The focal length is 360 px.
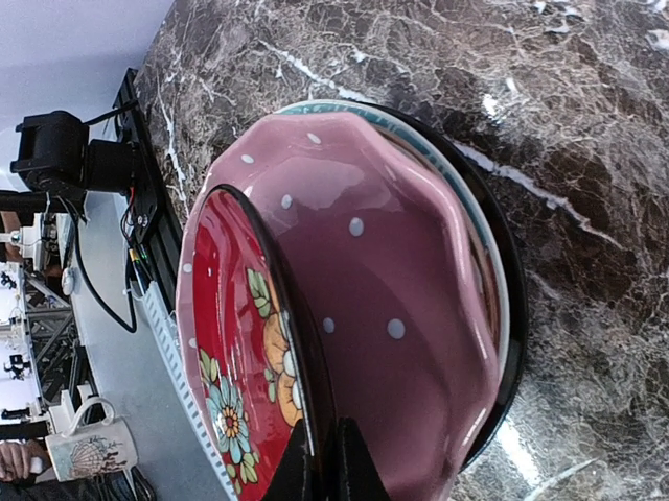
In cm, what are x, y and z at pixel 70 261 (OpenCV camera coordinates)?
(-60.2, 2.3, 70.2)

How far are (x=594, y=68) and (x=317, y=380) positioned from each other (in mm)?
168

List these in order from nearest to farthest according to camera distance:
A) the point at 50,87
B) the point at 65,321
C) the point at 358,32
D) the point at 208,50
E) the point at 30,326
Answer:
1. the point at 358,32
2. the point at 208,50
3. the point at 50,87
4. the point at 30,326
5. the point at 65,321

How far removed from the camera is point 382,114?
5.62 inches

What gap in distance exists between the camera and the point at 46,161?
0.904 ft

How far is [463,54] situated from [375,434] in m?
0.177

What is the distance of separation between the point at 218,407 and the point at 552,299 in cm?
17.7

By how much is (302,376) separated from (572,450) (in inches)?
5.56

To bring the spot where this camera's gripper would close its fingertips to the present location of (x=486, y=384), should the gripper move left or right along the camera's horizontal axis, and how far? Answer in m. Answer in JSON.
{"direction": "right", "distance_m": 0.044}

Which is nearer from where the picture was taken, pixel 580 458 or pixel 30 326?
pixel 580 458

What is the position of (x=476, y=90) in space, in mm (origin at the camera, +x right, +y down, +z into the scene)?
(73, -78, 151)

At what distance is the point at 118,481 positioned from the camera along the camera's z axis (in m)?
0.664

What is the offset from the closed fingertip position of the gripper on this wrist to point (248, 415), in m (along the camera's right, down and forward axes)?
(-0.037, 0.026, 0.063)

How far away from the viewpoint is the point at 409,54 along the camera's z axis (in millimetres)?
173

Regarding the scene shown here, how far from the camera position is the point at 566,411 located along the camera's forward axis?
0.124 metres

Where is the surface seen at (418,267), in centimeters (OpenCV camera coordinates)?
(2.9, 0.5, 10.7)

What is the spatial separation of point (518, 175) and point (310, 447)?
0.137 metres

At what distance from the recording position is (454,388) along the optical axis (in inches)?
3.73

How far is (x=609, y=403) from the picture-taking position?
0.111m

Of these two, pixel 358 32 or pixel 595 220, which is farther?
pixel 358 32

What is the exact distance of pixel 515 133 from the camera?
14.1 centimetres

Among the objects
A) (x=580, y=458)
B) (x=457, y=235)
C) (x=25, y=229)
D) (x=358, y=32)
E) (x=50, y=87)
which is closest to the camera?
(x=457, y=235)

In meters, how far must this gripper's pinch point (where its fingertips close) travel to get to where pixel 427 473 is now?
0.039

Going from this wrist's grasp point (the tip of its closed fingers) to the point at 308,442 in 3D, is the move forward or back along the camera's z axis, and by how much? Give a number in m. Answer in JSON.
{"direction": "back", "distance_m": 0.020}

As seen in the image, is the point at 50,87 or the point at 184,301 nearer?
the point at 184,301

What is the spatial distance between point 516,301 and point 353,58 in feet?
0.543

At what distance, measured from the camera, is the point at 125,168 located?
1.205 feet
